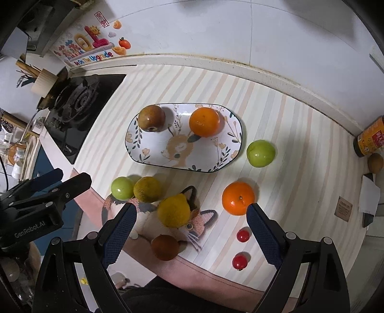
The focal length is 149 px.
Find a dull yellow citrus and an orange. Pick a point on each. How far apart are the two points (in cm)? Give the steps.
Dull yellow citrus: pixel (147, 189), depth ≈ 27.3 cm
Orange: pixel (204, 122), depth ≈ 28.1 cm
Difference across the image ≈ 17.0 cm
Depth difference = 28.1 − 27.3 = 0.8 cm
Distance = √(difference across the image² + depth difference²) = √(17.0² + 0.8²) = 17.0 cm
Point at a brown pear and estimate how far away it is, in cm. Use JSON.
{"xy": [152, 118], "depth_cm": 30.3}
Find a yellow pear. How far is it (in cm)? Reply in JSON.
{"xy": [174, 211], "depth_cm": 25.0}
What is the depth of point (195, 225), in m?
0.29
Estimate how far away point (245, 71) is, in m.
0.33
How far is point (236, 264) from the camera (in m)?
0.23
